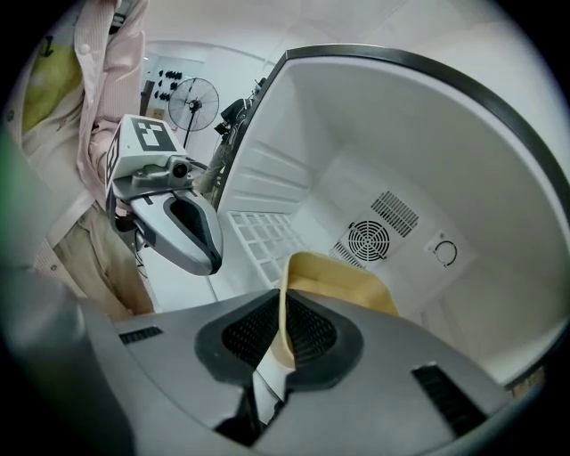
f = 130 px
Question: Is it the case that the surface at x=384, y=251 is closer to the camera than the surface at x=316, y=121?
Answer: No

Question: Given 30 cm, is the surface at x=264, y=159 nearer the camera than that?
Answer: Yes

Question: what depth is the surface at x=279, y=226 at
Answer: The camera sees the surface at x=279, y=226 at a depth of 28.4 cm.

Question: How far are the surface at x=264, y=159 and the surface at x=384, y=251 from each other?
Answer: The straight-line distance between the surface at x=264, y=159 and the surface at x=384, y=251 is 27.3 cm.

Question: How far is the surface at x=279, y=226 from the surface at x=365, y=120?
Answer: The actual distance between the surface at x=279, y=226 and the surface at x=365, y=120 is close to 23.8 cm.

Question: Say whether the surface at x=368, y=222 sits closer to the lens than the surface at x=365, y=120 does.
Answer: No

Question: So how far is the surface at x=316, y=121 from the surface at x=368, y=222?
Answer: The distance separating the surface at x=316, y=121 and the surface at x=368, y=222 is roughly 21.0 cm.

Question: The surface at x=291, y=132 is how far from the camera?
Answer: The surface at x=291, y=132 sits 18.0 cm from the camera.

